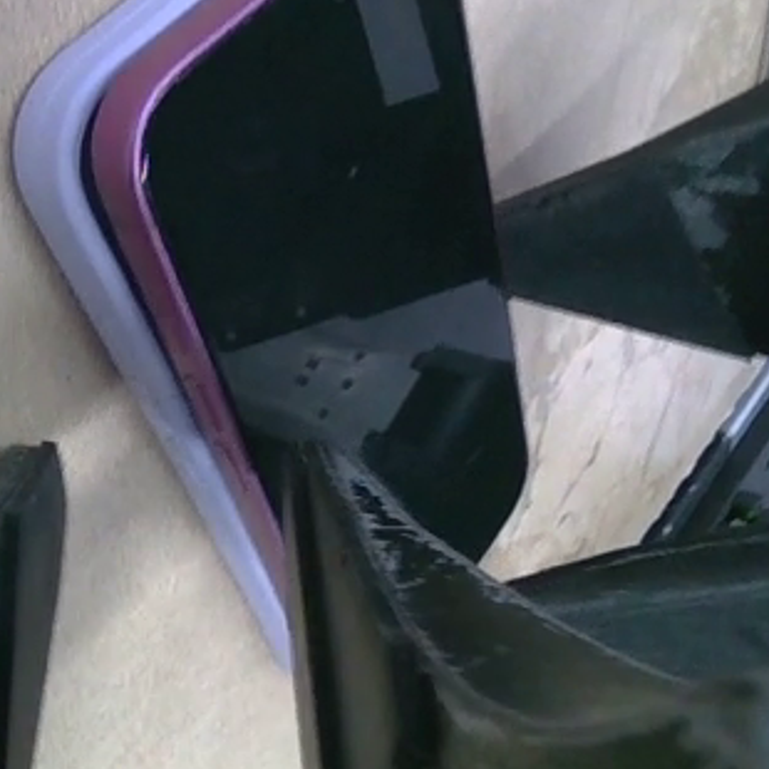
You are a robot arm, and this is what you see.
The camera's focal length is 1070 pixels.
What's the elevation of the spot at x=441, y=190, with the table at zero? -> Around 22 millimeters.
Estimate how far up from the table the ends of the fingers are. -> Around 17 millimeters.
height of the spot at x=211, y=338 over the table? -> Around 22 millimeters.
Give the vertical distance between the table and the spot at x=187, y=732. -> Around 0 millimeters.
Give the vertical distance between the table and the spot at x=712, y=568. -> Around 80 millimeters.
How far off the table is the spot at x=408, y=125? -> Around 22 millimeters.
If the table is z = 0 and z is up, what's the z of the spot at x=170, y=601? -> Around 0 millimeters.
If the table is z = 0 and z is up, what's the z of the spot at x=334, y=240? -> Around 22 millimeters.
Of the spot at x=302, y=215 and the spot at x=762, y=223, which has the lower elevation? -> The spot at x=302, y=215.
